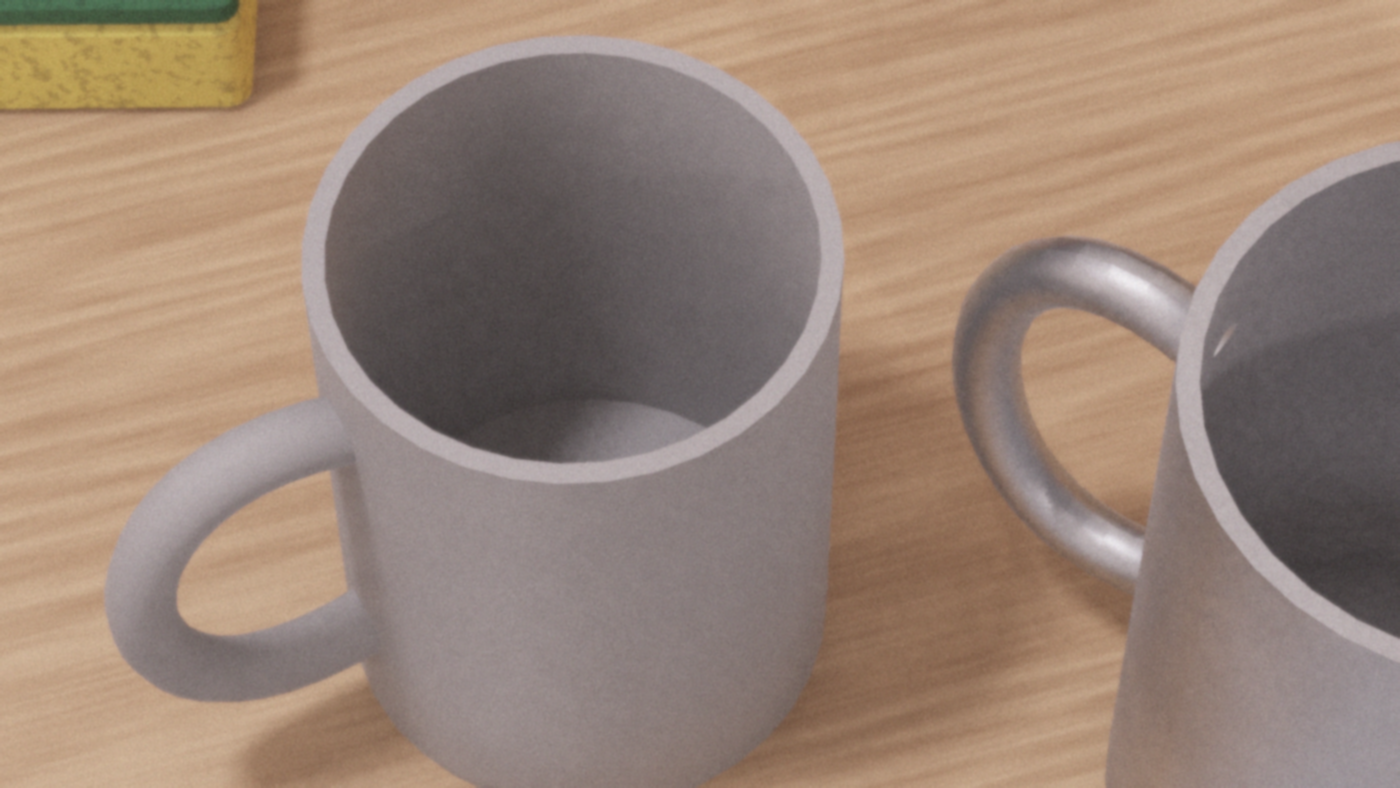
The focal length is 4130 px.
Input: Judging from the image, how far is the mug @ 1285,458 from point 801,387 in inches? Just the number.
Output: 4
Input: Kindly provide the distance between point 1323,556 and point 300,174. Use inches. Just the number.
Output: 7
Input: How much distance separates the camera from the mug @ 1285,458 in inches? Just the number.
Output: 24
Input: I need to know which is nearer the camera, point 1067,366 or point 334,272.
Output: point 334,272
Input: From where this photo was taken, how far away is point 801,387 in inches? Just the number.
Output: 21
Input: i need the depth for point 502,126
Use inches. Just the number.
Output: 23
